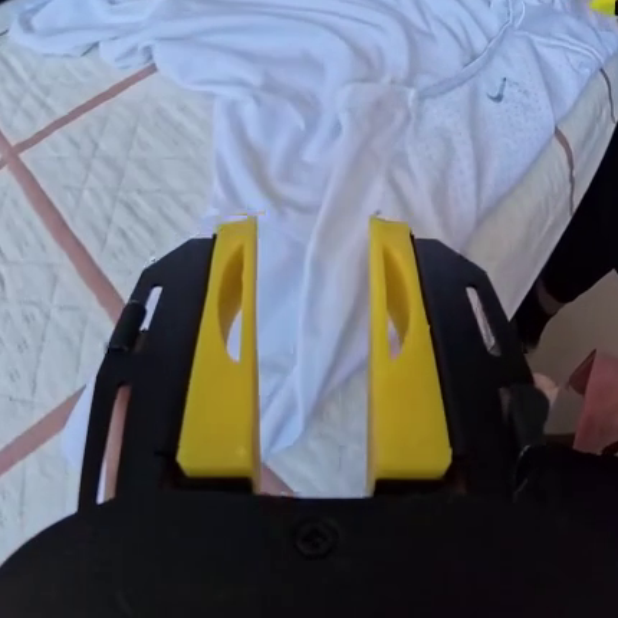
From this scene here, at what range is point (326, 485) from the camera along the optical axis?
0.227m

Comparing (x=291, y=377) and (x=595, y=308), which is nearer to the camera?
(x=291, y=377)

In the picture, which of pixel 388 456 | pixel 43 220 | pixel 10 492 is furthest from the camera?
pixel 43 220

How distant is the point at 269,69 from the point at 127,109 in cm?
11.4

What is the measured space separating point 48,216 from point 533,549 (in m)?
0.286

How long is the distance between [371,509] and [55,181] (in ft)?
0.918

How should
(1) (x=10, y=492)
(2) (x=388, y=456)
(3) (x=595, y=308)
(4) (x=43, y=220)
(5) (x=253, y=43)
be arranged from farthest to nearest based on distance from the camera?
(3) (x=595, y=308)
(5) (x=253, y=43)
(4) (x=43, y=220)
(1) (x=10, y=492)
(2) (x=388, y=456)

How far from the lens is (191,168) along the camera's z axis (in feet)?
0.811

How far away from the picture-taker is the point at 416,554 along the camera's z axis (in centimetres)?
5.2

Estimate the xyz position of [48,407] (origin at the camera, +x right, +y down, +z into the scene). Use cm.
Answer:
(-14.4, 6.1, 19.8)

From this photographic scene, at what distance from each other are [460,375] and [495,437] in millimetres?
15

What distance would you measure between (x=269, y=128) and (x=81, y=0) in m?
0.240

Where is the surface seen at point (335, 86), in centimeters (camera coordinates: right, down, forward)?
(2.1, -16.7, 27.4)

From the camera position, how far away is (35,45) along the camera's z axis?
0.263 meters

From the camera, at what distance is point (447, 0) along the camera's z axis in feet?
1.086

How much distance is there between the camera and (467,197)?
0.264 metres

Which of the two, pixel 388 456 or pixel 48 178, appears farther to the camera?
pixel 48 178

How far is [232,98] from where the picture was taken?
26.4cm

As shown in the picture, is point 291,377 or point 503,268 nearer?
point 291,377

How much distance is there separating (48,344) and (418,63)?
0.349m

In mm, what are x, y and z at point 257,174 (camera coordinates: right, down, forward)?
(-34, -87, 251)

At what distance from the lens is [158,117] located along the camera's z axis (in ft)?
0.844

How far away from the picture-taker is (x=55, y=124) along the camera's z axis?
9.77 inches
